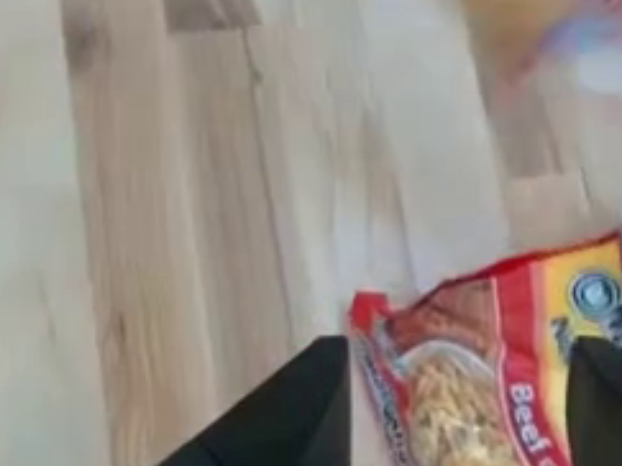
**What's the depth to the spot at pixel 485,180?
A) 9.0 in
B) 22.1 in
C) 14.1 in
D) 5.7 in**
C

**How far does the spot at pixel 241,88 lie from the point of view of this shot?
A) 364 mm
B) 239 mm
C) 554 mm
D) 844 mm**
A

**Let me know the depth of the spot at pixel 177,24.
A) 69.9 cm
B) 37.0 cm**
B

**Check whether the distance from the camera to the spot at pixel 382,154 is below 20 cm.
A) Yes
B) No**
B

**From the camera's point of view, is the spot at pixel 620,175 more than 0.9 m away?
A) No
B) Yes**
A

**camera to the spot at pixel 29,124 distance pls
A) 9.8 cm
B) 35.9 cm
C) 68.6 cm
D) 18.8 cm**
B

